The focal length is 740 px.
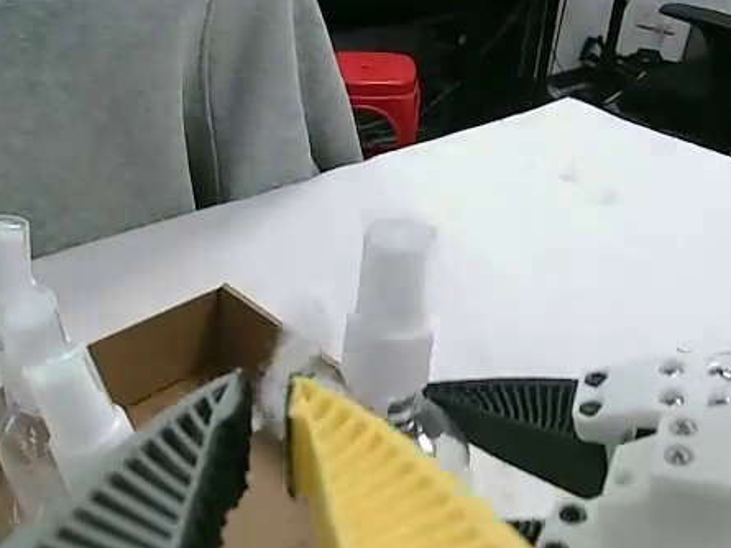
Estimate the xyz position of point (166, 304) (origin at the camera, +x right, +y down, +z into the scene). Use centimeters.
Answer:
(-14.3, 2.2, 52.7)

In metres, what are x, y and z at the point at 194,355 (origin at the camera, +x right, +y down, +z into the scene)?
(-0.105, 0.050, 0.454)

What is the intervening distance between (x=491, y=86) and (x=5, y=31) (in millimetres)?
1988

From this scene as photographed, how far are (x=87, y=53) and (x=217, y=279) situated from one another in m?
0.191

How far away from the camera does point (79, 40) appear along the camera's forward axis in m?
0.512

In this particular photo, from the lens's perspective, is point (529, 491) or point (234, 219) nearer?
point (529, 491)

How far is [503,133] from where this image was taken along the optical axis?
0.787m

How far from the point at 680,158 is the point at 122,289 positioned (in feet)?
1.753

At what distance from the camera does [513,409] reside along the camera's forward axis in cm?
24.1

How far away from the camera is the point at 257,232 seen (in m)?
0.611

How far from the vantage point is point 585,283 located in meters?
0.561

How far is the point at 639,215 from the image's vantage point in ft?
2.110

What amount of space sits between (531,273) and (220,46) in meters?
0.306

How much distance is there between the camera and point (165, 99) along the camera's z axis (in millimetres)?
571

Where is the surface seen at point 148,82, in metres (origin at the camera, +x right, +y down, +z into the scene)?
(-0.167, -0.148, 0.557)

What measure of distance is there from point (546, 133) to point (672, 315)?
0.315 metres

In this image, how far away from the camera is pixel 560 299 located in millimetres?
545

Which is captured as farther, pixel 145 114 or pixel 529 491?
pixel 145 114

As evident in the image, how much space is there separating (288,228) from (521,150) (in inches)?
10.82

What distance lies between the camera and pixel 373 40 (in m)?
2.292
